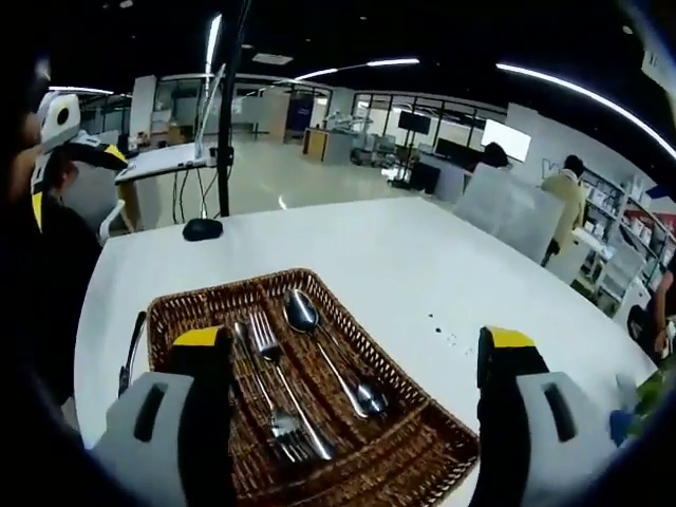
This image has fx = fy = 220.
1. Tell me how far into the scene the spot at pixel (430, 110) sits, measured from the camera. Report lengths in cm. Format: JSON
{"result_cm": 495.2}
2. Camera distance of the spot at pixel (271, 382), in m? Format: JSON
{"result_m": 0.201}
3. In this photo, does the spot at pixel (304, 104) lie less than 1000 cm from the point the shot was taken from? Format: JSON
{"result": true}
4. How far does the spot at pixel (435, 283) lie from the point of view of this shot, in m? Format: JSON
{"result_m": 0.430}
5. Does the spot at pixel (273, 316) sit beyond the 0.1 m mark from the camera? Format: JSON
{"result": true}
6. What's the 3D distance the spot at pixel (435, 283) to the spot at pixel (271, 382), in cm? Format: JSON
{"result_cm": 35.7}
